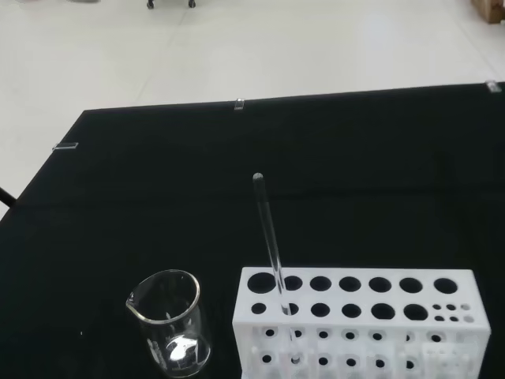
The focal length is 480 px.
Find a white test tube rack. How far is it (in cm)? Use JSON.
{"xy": [359, 324], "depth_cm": 43.4}
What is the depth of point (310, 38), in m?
2.998
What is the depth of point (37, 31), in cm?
359.3
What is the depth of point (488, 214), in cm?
65.6
